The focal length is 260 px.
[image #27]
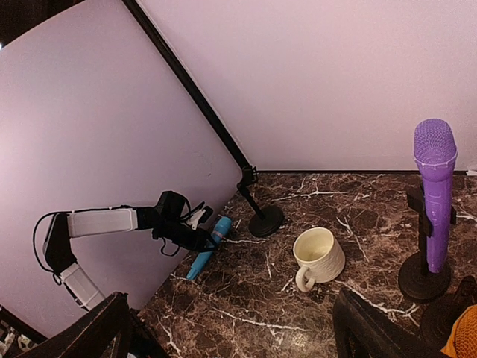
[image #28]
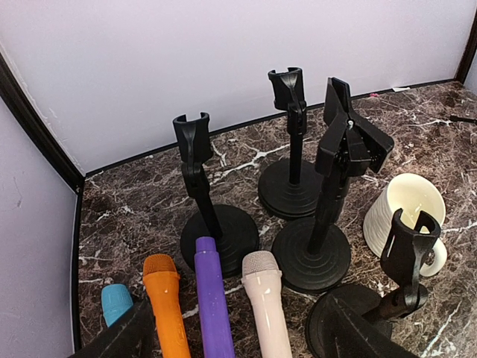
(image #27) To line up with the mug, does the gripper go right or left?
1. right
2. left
1
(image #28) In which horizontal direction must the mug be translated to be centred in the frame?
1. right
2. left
2
